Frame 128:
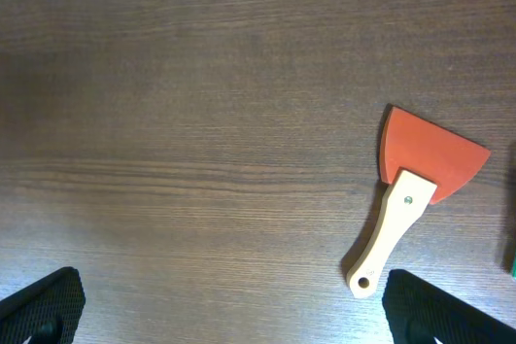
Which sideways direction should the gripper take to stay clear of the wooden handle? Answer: left
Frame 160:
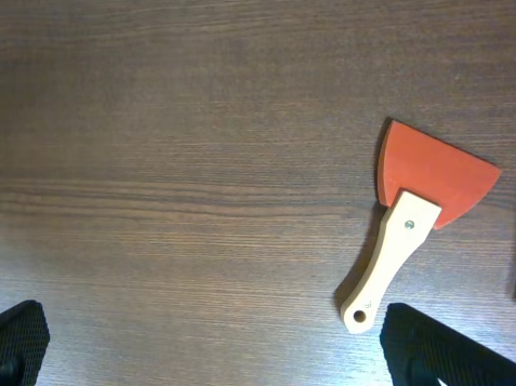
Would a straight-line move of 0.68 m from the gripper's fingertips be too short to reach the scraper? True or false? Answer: false
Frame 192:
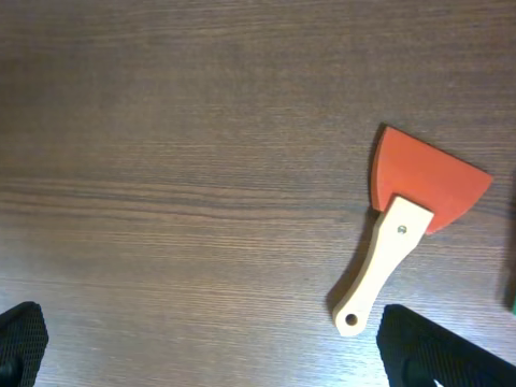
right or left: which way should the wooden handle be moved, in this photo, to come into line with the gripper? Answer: left
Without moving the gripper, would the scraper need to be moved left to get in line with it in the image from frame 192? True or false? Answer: true
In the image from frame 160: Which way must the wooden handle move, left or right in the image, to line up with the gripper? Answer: left
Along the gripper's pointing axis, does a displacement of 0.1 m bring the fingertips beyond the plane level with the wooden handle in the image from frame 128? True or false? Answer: false
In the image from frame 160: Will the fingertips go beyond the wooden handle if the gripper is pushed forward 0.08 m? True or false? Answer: false
